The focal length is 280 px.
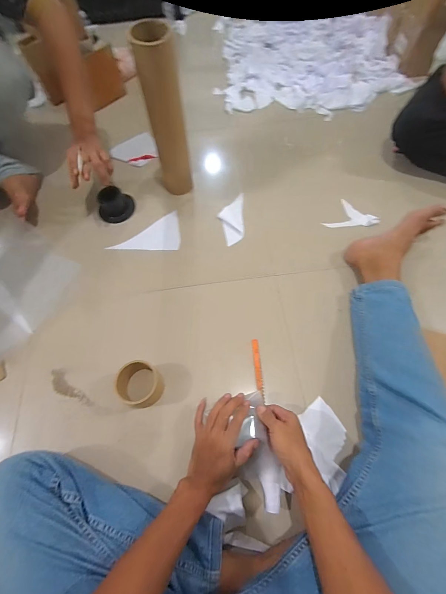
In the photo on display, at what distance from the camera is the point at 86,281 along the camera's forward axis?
0.690 meters

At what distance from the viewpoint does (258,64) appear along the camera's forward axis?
1.121m

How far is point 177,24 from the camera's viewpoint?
1306 mm

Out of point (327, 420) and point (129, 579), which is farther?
point (327, 420)

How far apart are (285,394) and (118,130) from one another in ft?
3.908

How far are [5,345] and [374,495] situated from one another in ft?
2.624

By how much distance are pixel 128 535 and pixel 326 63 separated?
153.4 centimetres

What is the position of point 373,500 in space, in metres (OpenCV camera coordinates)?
(0.224, 0.302, 0.409)

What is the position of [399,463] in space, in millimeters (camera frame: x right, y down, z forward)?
(272, 257, 424)

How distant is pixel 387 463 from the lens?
432 mm

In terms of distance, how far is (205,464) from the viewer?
47.4 cm

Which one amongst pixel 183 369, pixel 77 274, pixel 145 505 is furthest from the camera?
pixel 77 274

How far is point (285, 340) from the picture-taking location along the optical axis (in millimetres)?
639

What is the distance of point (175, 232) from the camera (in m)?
0.780

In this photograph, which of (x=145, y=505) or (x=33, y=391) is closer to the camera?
(x=145, y=505)

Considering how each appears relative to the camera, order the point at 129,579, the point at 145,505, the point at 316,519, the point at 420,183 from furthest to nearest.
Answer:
the point at 420,183 → the point at 145,505 → the point at 316,519 → the point at 129,579

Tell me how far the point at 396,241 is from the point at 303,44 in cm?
108.0

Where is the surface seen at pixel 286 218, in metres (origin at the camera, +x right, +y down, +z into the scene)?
(0.185, -0.229, 0.796)

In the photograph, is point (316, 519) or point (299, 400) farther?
point (299, 400)

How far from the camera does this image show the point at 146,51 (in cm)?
51.0

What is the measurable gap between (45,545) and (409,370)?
649 millimetres

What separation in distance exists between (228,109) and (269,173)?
337mm

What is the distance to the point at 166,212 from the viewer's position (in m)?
0.815
